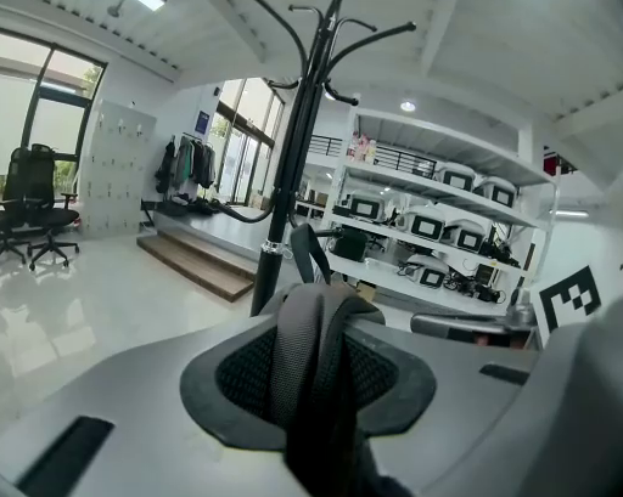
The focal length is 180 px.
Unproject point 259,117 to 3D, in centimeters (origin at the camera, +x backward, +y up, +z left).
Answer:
(-436.3, 378.0, 146.7)

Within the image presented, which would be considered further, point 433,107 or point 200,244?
point 433,107

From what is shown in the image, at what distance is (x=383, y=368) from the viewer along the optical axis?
69mm

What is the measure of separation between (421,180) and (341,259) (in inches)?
33.45

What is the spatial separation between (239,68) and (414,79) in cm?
218.5

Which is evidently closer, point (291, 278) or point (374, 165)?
point (374, 165)

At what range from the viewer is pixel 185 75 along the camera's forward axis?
1.802 metres

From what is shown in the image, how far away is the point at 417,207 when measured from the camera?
1241 mm

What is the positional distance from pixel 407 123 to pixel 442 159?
0.754 metres

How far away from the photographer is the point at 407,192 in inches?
64.28

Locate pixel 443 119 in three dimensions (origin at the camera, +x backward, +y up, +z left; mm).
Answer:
(-2544, 2336, -2537)

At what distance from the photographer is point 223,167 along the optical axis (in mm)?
3932

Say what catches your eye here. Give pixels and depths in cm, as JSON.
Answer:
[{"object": "rack", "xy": [295, 150], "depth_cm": 32.1}, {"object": "shoulder strap", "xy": [307, 338], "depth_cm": 9.3}]

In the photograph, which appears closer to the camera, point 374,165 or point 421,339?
point 421,339

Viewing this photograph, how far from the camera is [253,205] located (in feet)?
17.590

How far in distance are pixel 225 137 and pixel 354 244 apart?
413.9cm

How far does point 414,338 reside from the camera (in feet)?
0.255

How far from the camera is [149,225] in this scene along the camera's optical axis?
98.93 inches
